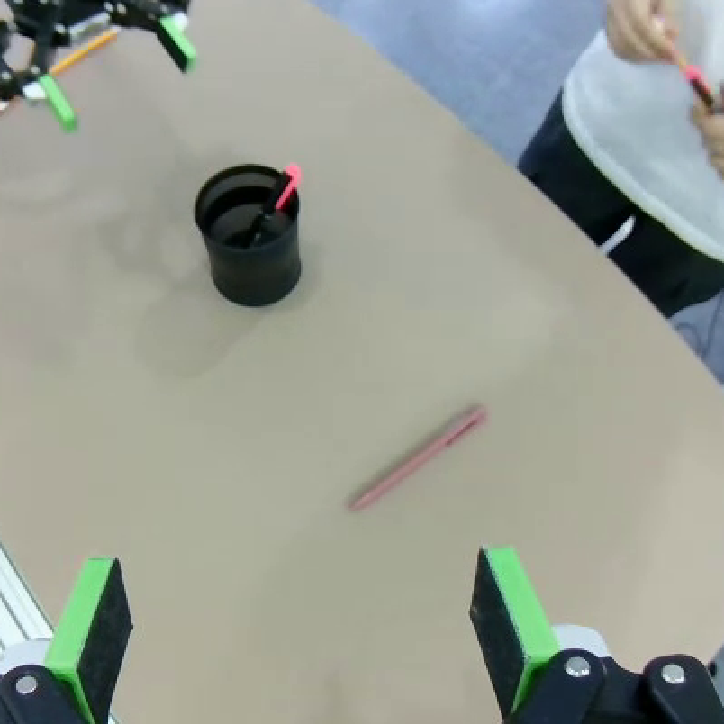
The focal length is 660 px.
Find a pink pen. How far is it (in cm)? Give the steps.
Position in the image: (472, 420)
Edge pixels: (349, 508), (483, 411)
Size in the image = √((483 − 349)² + (508 − 411)²) = 165 px
Real size ≈ 13.9 cm
Depth = focal length × real size / size in the image = 660 × 13.9 / 165 = 55.6 cm
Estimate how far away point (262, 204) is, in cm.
54.0
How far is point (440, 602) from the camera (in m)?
0.49
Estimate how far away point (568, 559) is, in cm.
49.5
